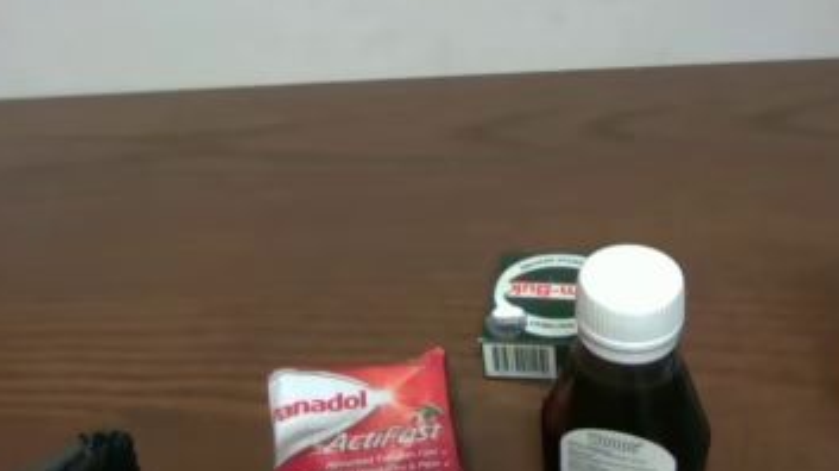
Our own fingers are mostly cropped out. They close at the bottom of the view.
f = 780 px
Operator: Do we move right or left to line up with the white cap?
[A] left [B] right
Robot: [B]
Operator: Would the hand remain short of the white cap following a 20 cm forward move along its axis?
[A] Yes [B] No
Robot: [B]
